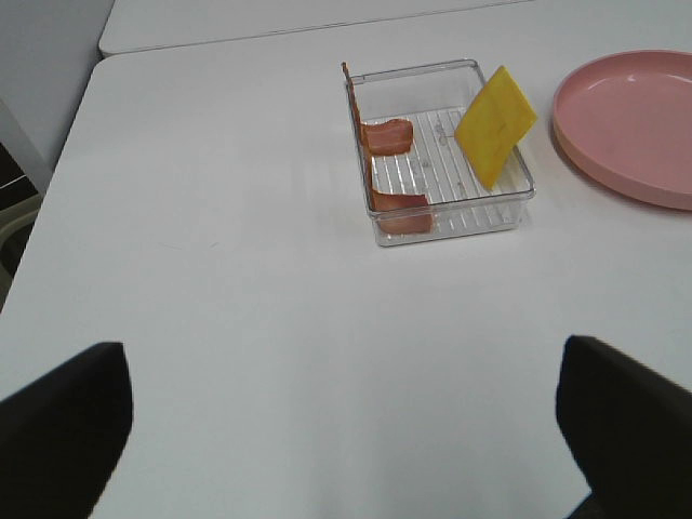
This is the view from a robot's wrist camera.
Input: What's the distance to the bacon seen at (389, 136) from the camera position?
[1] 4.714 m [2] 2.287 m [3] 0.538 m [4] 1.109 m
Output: [3] 0.538 m
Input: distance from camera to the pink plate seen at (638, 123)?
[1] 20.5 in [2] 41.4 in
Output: [1] 20.5 in
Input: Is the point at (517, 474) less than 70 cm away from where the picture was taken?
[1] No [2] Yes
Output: [2] Yes
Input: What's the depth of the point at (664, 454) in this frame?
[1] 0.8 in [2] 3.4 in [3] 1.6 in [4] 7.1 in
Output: [2] 3.4 in
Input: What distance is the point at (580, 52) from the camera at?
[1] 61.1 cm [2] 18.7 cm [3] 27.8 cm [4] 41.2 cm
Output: [1] 61.1 cm
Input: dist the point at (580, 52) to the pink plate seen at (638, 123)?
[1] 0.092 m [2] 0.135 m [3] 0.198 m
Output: [2] 0.135 m
